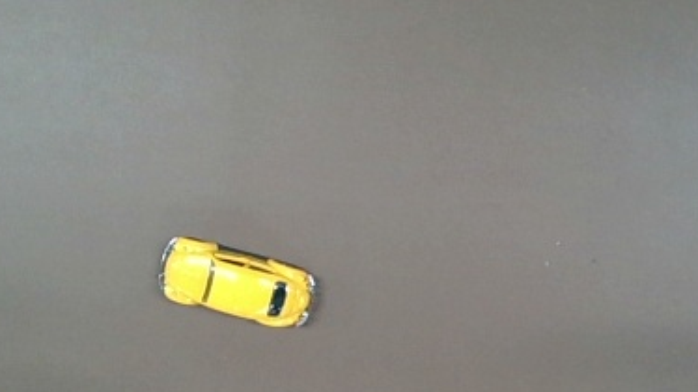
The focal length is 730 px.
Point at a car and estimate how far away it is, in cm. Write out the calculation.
Pixel: (237, 282)
Edges: (162, 265), (314, 303)
Span in pixels = sqrt((314 - 162)^2 + (303 - 265)^2) = 157 px
True span ≈ 11.1 cm
Distance = focal length * true span / span in pixels = 730 * 11.1 / 157 = 51.6 cm
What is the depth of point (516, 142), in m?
0.520
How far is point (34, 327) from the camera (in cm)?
54.3
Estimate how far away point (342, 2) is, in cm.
51.1
